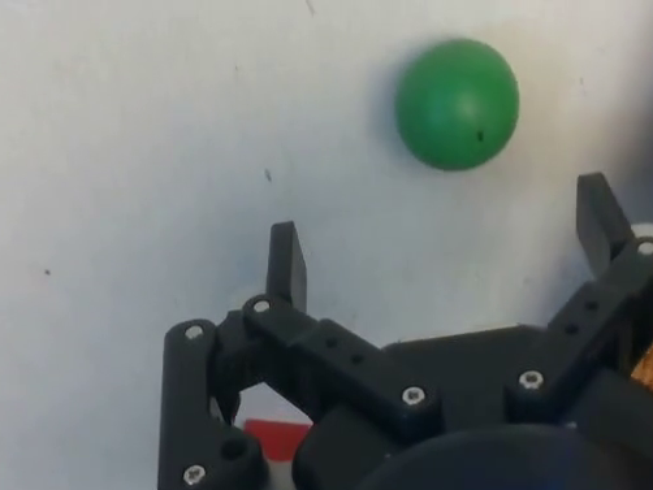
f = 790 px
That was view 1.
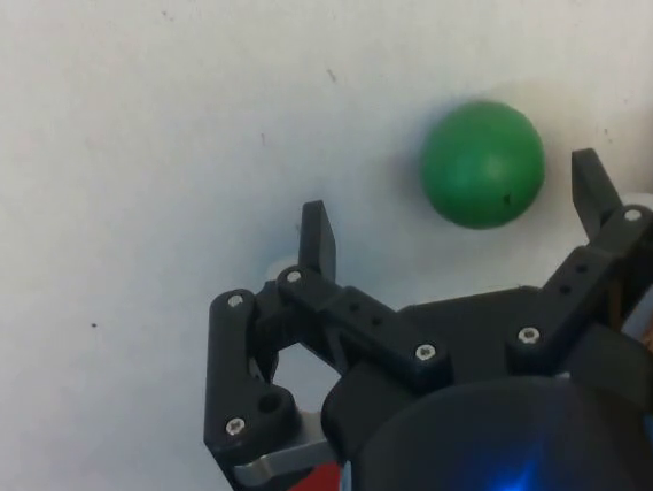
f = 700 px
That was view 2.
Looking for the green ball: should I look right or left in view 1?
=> right
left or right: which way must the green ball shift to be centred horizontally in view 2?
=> left
